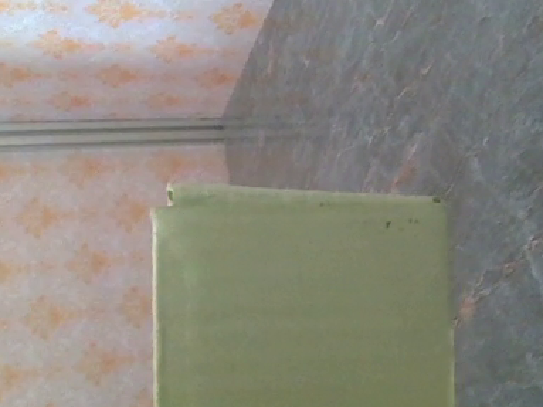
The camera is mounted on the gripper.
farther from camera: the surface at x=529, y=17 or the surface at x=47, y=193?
The surface at x=47, y=193

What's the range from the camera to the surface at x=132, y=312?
80.2 centimeters

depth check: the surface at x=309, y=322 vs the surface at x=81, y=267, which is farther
The surface at x=81, y=267

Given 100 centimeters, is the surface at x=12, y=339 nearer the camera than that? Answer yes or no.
Yes

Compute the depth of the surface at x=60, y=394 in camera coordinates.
74.8 centimeters

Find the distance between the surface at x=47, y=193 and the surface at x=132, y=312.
21.0 centimeters

